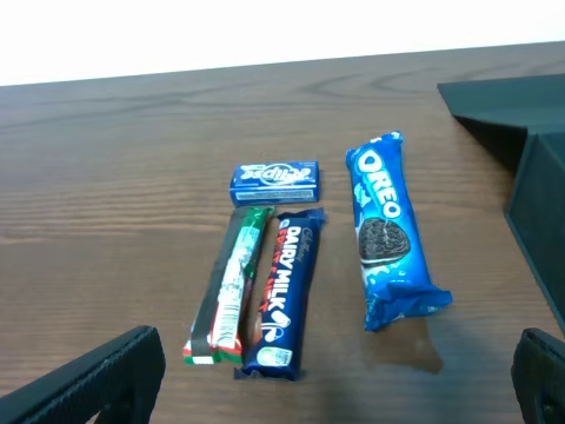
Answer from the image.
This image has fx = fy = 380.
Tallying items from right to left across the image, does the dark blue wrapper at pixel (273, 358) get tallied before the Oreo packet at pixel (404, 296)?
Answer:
no
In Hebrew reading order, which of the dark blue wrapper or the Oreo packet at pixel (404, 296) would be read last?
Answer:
the dark blue wrapper
